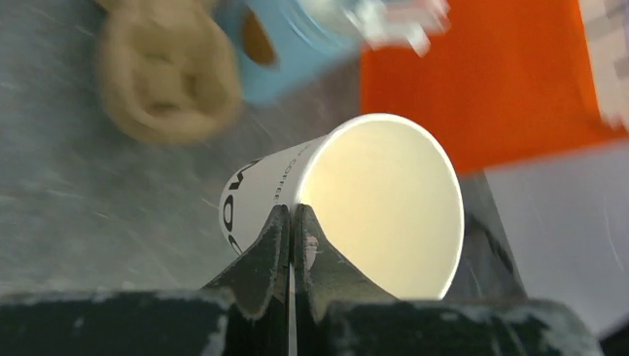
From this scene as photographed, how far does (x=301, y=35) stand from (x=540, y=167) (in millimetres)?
524

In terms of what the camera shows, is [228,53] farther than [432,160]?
Yes

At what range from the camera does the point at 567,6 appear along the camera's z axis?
1.225ft

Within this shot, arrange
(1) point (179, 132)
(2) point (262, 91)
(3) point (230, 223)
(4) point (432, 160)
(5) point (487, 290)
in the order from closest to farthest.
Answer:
(4) point (432, 160) < (3) point (230, 223) < (1) point (179, 132) < (2) point (262, 91) < (5) point (487, 290)

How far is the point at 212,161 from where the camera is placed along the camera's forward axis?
422 millimetres

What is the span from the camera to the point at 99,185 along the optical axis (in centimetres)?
35.5

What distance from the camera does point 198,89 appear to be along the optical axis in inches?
14.94

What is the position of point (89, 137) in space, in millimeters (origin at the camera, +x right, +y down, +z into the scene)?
(-195, -35, 356)

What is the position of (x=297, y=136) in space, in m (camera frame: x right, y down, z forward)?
(-0.020, -0.049, 0.494)

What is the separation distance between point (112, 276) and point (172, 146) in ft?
0.42

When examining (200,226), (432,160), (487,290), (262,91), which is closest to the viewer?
(432,160)

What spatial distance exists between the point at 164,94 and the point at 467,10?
1.094ft

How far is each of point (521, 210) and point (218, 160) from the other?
1.827ft

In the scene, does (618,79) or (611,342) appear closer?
(611,342)

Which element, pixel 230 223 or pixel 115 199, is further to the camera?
pixel 115 199

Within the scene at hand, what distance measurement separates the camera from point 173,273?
0.38 meters

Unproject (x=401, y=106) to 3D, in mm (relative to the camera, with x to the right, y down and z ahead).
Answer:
(107, -88, 517)

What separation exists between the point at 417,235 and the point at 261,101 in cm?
30.7

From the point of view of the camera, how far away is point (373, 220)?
210 millimetres

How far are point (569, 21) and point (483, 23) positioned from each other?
0.288 feet

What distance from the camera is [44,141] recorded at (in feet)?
1.10

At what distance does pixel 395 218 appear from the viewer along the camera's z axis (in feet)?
0.67

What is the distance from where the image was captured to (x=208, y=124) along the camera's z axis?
34.7 cm
